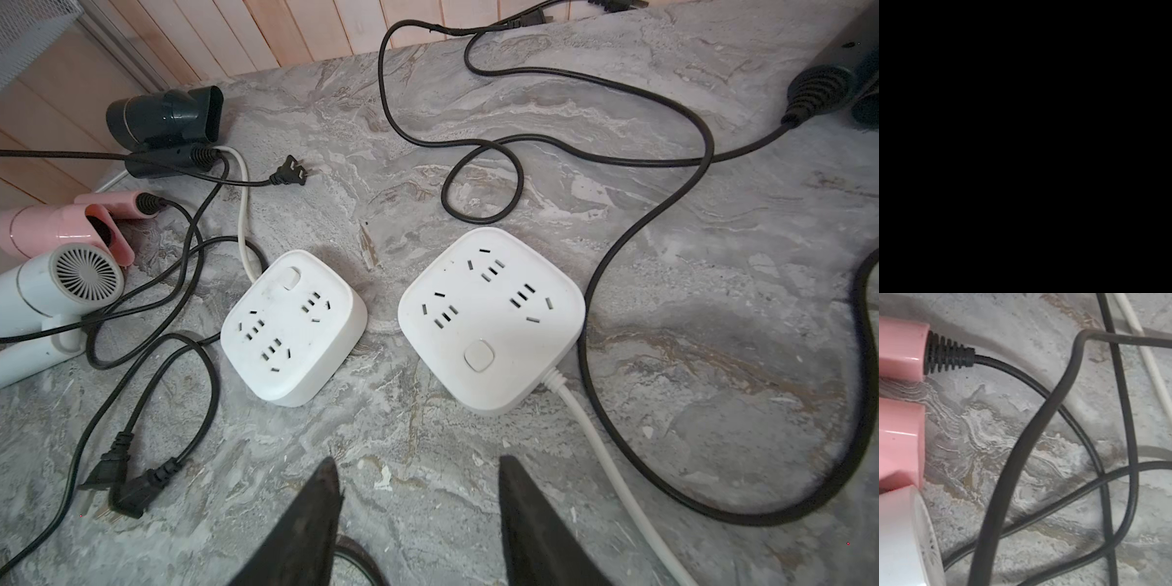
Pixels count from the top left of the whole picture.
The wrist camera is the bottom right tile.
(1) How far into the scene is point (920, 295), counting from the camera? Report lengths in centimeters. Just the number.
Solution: 23.8
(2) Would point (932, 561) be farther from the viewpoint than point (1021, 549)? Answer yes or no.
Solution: no
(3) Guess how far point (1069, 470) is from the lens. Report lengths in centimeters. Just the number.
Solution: 25.2
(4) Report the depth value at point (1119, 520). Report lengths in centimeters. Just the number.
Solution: 25.7
